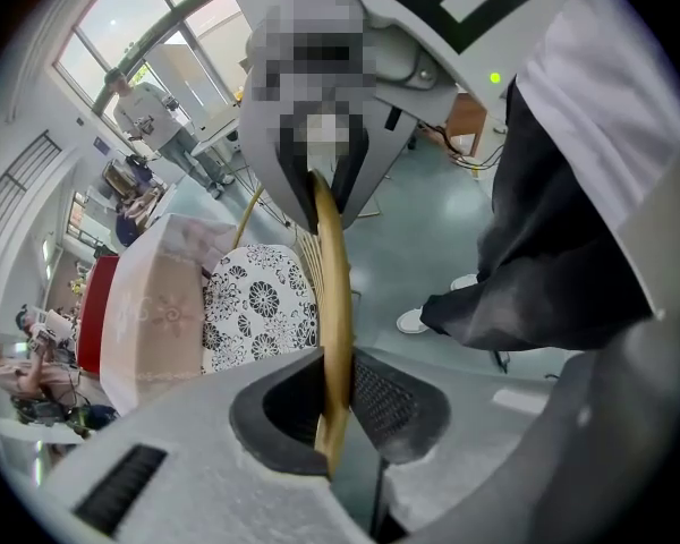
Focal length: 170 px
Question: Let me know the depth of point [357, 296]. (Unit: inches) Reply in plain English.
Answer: From the viewpoint of this photo, point [357, 296] is 33in away.

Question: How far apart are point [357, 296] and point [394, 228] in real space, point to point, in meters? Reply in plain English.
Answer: Straight-line distance, point [357, 296] to point [394, 228]: 0.44m.

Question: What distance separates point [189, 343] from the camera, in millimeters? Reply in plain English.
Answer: Point [189, 343] sits 376mm from the camera.

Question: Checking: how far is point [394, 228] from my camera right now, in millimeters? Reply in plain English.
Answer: Seen from the camera, point [394, 228] lies at a depth of 932mm.

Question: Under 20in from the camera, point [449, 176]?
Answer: no

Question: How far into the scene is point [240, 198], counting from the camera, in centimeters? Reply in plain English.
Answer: The camera sees point [240, 198] at a depth of 145cm.

